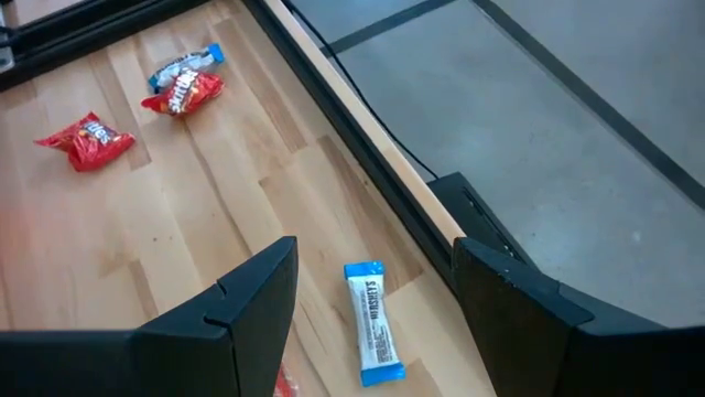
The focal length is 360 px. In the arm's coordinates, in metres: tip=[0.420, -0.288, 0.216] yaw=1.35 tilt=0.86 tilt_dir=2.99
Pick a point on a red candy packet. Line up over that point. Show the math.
Red candy packet: pixel (94, 143)
Where the gripper would land: (383, 340)
Error right in the image ≈ -0.293 m
Error up in the image ≈ 0.187 m
Image right, in the arm's axes = (cos(yaw), sin(yaw)) = (cos(1.35), sin(1.35)) = (0.219, 0.976)
Image up, in the arm's axes = (-sin(yaw), cos(yaw)) = (-0.976, 0.219)
Move = error right × image right + error up × image up = -0.293 × (0.219, 0.976) + 0.187 × (-0.976, 0.219) = (-0.247, -0.245) m
New position = tip + move = (0.420, -0.288) + (-0.247, -0.245) = (0.173, -0.533) m
Length of the move = √((-0.247)² + (-0.245)²) = 0.348 m
Lined up already (within 0.02 m)? 0.348 ≥ 0.02, so no
